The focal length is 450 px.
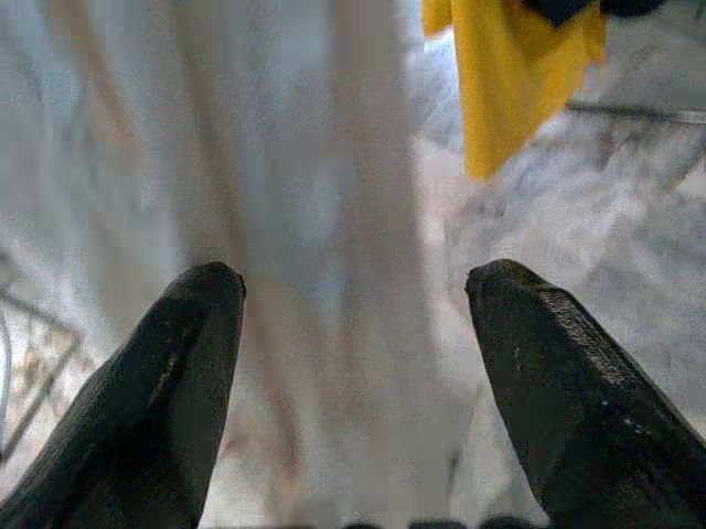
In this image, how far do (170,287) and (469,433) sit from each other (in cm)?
71.6

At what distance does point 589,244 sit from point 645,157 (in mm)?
284

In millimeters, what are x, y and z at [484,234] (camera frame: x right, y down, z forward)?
(274, -50, 932)

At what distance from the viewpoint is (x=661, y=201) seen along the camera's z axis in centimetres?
90.1

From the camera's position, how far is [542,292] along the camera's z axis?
0.077m

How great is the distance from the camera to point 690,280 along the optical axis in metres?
0.799

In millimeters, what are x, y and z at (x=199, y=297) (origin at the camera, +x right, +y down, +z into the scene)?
(-28, 7, 80)

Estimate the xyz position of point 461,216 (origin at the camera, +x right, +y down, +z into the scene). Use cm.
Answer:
(23.5, -9.1, 97.3)

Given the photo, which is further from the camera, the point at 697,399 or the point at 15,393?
the point at 15,393

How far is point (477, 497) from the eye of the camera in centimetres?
65.1

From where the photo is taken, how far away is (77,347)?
0.958 metres

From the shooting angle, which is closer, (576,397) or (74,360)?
(576,397)

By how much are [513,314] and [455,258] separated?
846 millimetres

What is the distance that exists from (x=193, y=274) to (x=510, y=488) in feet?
2.320

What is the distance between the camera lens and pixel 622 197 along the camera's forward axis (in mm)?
923

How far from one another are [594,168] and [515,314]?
1055 mm

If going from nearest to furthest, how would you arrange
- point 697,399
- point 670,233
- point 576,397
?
1. point 576,397
2. point 697,399
3. point 670,233

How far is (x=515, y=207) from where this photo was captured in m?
0.960

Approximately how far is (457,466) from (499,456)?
0.066 metres

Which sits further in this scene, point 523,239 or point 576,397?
point 523,239

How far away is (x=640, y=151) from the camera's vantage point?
99.0 centimetres

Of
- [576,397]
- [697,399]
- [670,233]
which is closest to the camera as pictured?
[576,397]

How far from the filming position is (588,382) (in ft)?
0.197
